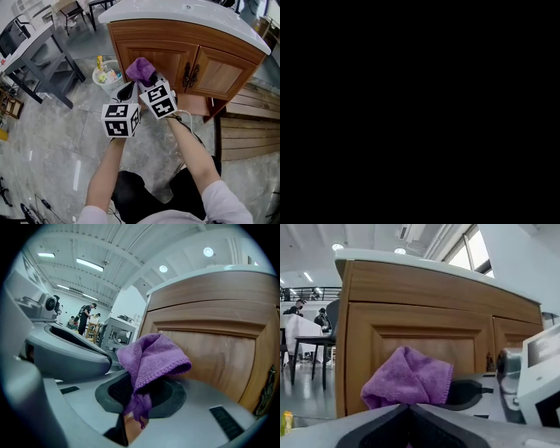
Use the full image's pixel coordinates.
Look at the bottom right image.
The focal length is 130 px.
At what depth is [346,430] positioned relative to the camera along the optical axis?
0.191 ft

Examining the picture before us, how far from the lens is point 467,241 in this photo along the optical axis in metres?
3.885

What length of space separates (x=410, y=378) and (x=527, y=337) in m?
0.366

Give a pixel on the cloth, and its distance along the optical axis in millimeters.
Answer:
(407, 379), 128 millimeters

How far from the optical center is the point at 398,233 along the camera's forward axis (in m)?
4.377

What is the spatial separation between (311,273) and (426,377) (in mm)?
7438

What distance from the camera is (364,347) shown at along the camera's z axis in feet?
0.566

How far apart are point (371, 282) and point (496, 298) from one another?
27.0 centimetres

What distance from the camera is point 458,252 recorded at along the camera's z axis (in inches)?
175.96

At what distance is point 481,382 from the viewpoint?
13.0 cm

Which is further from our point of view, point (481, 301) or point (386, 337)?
point (481, 301)

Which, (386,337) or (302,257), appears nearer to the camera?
(386,337)

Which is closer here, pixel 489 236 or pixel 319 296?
pixel 489 236

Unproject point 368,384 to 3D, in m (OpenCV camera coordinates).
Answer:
(-0.053, 0.050, 0.123)

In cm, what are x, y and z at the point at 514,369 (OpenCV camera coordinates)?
(8.0, 2.7, 9.6)

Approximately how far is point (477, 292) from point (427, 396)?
232mm

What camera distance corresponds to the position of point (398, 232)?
4.311 metres

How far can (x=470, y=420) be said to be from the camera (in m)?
0.074
